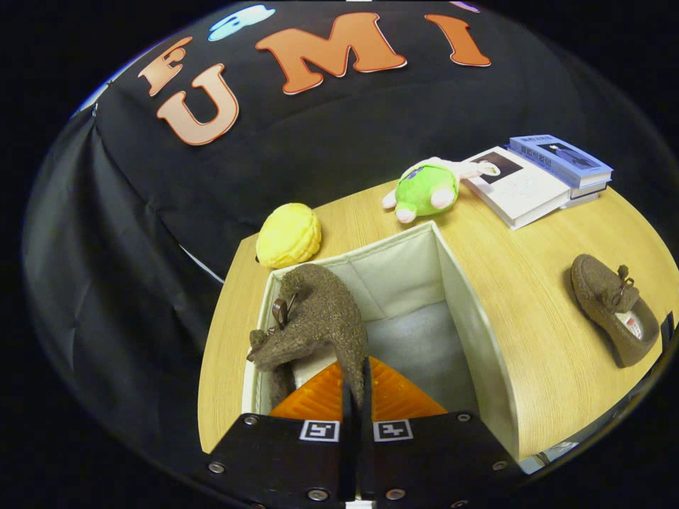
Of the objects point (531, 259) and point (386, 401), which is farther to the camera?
point (531, 259)

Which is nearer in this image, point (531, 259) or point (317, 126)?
point (531, 259)

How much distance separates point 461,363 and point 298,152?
70.2 cm

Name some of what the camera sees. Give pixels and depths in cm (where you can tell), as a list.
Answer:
- open storage box [472,332]
- light wooden tabletop [535,340]: 19.7 cm
- brown fuzzy shoe [316,318]
- yellow rounded plush toy [288,235]: 46.8 cm
- open white book [520,187]: 34.5 cm

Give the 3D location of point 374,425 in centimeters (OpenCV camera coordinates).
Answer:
(1.1, 7.1, 6.1)

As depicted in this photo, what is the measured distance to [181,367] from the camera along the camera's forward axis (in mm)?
597

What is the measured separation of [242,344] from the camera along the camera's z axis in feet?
1.376

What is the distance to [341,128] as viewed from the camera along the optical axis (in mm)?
571

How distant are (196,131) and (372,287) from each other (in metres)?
0.761

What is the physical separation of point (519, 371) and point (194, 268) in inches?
42.52

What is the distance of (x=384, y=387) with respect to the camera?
99 millimetres

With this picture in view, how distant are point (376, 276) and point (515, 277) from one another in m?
0.230

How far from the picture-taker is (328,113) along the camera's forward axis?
1.754ft

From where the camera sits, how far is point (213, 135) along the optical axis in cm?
55.7

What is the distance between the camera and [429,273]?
249 mm

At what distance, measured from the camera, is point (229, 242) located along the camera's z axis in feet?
2.900

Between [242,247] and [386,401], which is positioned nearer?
[386,401]

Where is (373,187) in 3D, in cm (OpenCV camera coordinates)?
(10.1, -23.3, 67.1)
